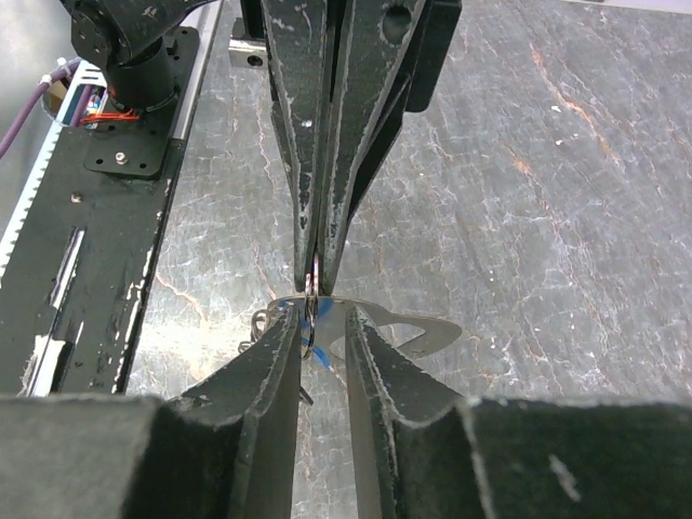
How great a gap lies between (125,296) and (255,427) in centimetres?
35.8

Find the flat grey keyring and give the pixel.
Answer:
(406,330)

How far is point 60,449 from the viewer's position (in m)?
0.03

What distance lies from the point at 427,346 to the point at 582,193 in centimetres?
23.4

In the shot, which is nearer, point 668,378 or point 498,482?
point 498,482

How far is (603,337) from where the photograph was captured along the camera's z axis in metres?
0.40

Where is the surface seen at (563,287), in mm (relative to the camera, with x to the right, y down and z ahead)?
(193, 24, 421)

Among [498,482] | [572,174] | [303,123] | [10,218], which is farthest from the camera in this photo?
[572,174]

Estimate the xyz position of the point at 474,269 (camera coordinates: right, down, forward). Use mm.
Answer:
(113, 9, 419)

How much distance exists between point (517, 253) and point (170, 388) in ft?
1.04

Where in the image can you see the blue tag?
(320, 353)

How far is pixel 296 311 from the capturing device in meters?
0.14

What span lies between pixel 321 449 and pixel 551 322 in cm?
22.0

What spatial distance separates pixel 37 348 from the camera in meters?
0.35

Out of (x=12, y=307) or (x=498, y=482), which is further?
(x=12, y=307)

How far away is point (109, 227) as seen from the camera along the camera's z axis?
1.308 feet

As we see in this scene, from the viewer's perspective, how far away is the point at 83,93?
46.3cm

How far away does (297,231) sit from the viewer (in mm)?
139

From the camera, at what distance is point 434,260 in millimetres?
419
